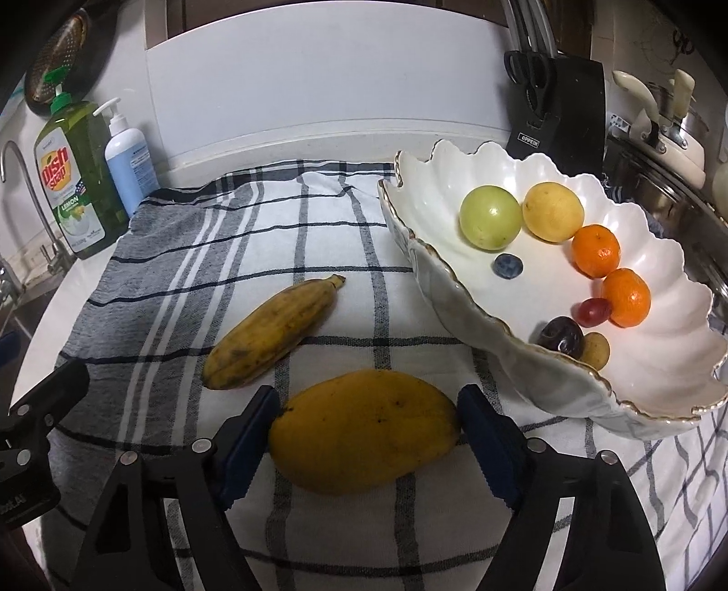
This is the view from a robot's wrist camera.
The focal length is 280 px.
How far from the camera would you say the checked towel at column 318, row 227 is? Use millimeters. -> The depth is 237 mm.
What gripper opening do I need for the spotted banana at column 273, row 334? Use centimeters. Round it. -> Approximately 3 cm.
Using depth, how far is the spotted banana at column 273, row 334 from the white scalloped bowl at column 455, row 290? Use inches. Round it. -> 4 in
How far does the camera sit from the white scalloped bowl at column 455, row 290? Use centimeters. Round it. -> I'd say 9 cm.
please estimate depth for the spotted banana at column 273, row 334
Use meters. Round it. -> Somewhere near 0.13 m.
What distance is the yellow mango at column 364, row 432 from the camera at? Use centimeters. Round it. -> The depth is 9 cm.
